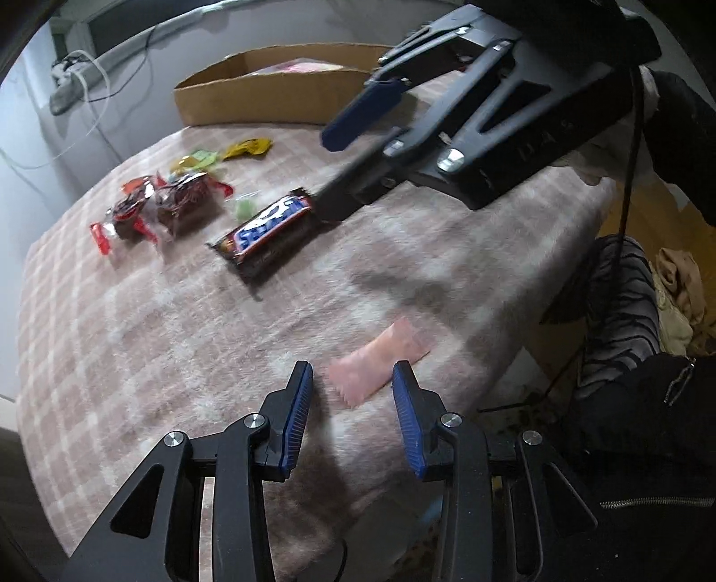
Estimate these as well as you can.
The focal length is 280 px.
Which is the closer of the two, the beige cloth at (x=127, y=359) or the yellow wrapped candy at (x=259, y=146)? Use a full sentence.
Between the beige cloth at (x=127, y=359) and the yellow wrapped candy at (x=259, y=146), the one closer to the camera is the beige cloth.

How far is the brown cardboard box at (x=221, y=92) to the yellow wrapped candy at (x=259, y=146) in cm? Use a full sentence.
As the crow flies, the brown cardboard box at (x=221, y=92) to the yellow wrapped candy at (x=259, y=146) is 9.4 centimeters.

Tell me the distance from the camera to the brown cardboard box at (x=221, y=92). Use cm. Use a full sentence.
From where the picture was taken, the brown cardboard box at (x=221, y=92) is about 20.2 centimeters away.

